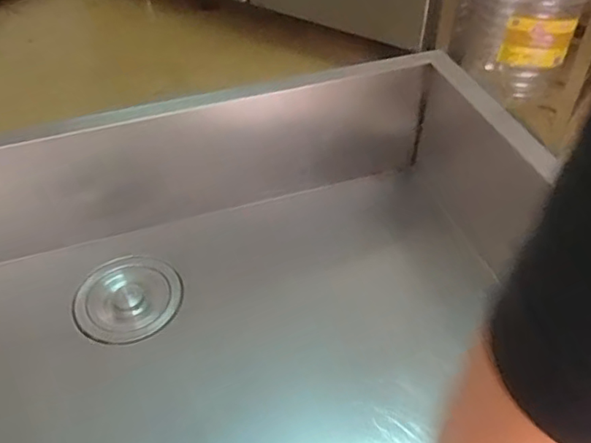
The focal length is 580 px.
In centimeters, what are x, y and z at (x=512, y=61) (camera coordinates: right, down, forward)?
(53.1, -39.3, 142.6)

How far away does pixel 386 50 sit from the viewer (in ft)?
6.266

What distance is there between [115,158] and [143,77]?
151.9cm

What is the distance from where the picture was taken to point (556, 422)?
213 mm

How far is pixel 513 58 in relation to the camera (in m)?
1.422

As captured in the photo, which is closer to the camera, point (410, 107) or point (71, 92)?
point (410, 107)

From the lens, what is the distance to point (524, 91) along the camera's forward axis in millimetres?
1550

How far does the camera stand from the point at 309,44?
1.963 meters

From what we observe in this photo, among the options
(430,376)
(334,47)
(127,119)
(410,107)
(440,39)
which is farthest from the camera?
(334,47)

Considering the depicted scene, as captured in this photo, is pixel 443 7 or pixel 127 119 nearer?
pixel 127 119

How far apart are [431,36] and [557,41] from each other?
439mm

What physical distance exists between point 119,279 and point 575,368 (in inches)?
18.74

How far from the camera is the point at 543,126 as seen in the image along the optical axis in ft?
5.079

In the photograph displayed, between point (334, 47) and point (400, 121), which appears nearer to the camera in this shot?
point (400, 121)

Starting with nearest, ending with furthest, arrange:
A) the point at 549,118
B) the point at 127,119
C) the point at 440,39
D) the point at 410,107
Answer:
the point at 127,119 < the point at 410,107 < the point at 549,118 < the point at 440,39

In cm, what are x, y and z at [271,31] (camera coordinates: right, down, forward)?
(-8.3, -65.2, 198.8)

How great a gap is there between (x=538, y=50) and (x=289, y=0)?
0.817 m

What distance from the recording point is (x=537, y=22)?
1.388 m

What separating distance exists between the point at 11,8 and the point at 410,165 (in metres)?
2.127

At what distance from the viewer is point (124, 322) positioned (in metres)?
0.564

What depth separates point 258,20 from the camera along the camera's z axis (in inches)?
78.89

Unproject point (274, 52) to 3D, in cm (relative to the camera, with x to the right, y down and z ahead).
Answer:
(-7.5, -59.4, 203.1)

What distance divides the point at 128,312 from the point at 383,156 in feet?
1.184
